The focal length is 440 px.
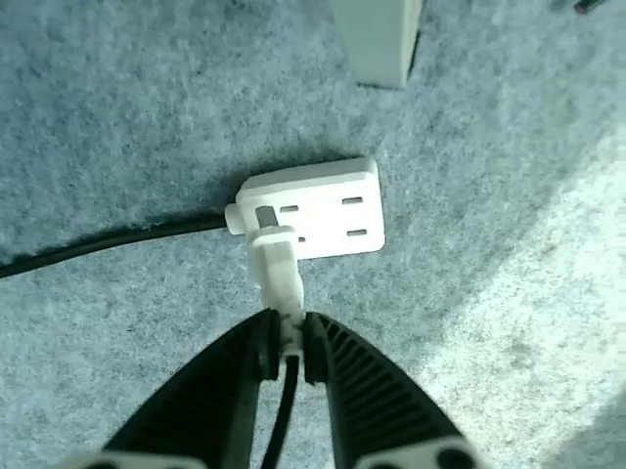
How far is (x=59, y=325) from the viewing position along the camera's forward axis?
19.7 centimetres

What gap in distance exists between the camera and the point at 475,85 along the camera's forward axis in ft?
0.474

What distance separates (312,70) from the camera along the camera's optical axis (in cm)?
14.6

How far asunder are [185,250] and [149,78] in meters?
0.066

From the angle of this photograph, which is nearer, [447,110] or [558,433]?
[447,110]

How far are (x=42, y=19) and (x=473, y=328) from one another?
19.5cm

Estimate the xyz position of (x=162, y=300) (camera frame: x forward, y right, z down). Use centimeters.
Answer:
(18.8, -6.8, 2.8)

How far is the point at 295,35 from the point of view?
0.142m

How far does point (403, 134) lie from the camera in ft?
0.503

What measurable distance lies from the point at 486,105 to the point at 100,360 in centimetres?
19.5

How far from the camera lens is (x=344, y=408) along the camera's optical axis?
91mm

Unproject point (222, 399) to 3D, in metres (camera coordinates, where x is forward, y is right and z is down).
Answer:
(0.090, -0.020, 0.033)

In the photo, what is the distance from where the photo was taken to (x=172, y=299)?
188mm

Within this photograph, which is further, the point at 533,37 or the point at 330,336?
the point at 533,37

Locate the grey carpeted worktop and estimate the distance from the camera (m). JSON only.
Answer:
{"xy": [509, 323], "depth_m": 0.186}

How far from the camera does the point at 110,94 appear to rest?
0.498 feet

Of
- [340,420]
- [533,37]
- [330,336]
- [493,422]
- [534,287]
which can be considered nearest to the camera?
[340,420]

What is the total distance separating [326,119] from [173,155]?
57mm
